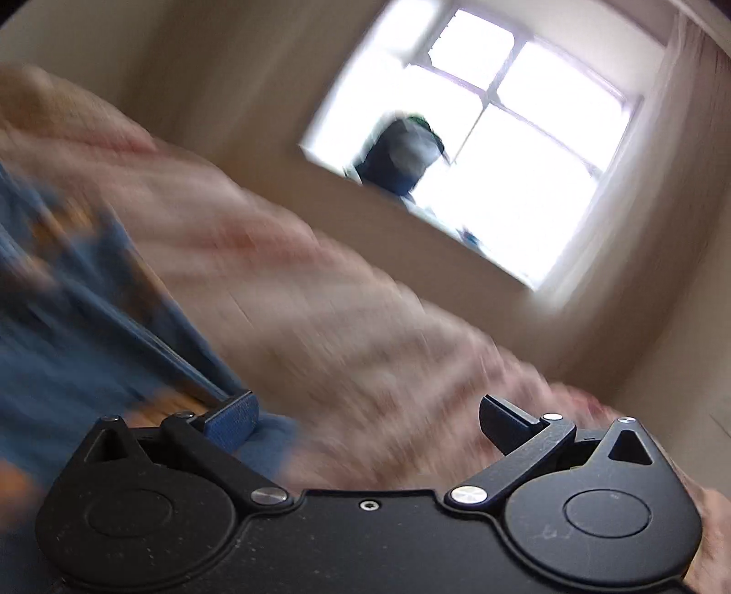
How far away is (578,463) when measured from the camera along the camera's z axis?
0.078m

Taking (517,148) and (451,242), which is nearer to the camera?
(451,242)

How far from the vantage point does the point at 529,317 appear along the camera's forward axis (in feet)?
4.684

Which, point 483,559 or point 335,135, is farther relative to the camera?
point 335,135

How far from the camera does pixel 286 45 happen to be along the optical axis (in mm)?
1329

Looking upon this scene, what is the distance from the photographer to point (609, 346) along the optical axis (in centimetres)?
126.1

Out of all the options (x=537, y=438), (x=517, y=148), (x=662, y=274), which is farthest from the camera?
(x=517, y=148)

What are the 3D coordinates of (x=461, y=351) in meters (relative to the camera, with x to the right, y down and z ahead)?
(0.089, 0.039, 0.326)

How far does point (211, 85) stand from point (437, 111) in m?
1.428

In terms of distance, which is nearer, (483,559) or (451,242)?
(483,559)

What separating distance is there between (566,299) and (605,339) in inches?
10.96

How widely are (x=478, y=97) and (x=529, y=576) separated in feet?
8.067

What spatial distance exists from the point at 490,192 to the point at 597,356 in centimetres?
118.4

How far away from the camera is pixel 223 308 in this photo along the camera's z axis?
0.222 meters

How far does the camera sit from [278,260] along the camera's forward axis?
11.73 inches

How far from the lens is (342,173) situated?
151.5 centimetres

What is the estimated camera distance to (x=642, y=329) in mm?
1196

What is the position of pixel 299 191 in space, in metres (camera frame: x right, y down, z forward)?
(-0.343, -0.586, 1.560)

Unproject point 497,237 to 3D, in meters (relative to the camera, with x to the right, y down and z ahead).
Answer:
(0.791, -0.461, 1.987)

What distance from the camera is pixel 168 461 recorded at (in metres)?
0.076

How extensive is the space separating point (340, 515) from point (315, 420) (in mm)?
143

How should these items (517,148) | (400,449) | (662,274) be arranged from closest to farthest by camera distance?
(400,449) → (662,274) → (517,148)

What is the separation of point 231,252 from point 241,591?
10.52 inches
